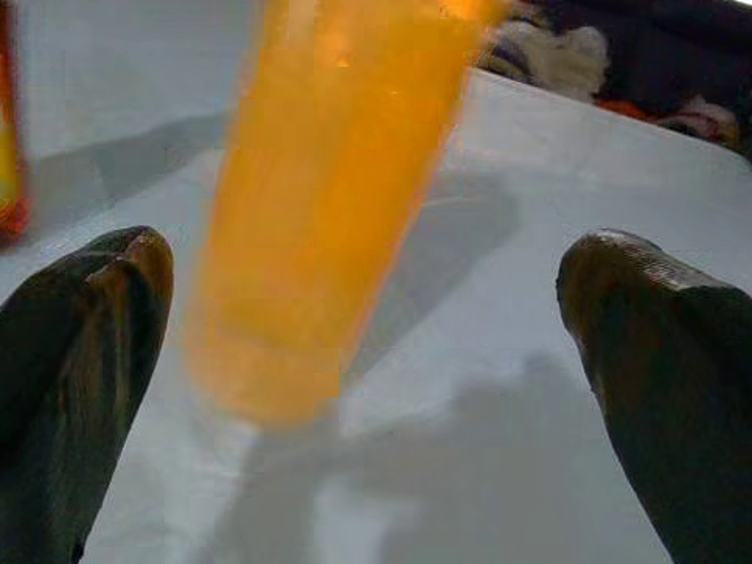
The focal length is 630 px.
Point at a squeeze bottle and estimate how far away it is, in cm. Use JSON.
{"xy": [345, 131], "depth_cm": 14.8}
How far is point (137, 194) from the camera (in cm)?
27.8
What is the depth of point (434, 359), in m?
0.234
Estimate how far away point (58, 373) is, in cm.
6.2
